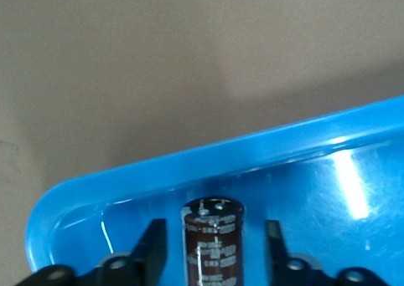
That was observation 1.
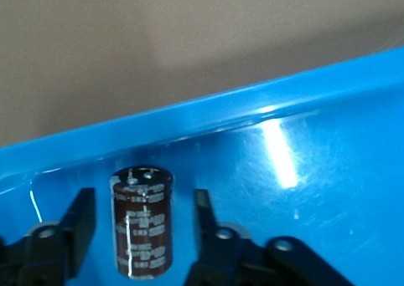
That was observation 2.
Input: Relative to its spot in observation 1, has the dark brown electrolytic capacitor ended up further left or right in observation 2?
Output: left
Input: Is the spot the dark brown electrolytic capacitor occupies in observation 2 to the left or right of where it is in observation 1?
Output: left
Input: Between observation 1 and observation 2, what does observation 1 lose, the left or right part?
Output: right
